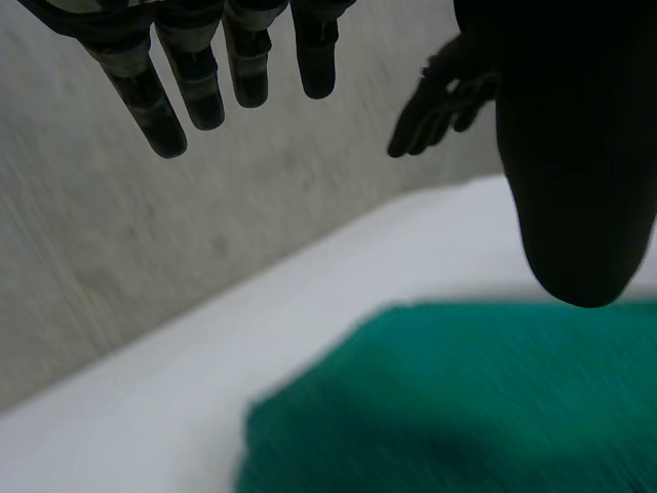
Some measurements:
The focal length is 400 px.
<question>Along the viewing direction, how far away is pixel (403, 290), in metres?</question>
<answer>0.405 m</answer>
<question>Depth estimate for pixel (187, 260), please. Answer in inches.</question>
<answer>24.7 in</answer>
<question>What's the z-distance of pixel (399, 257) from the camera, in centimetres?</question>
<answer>50.0 cm</answer>
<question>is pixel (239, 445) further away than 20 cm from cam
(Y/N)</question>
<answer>Y</answer>
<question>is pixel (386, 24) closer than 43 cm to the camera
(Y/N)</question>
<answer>N</answer>
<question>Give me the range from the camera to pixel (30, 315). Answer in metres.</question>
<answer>0.511 m</answer>
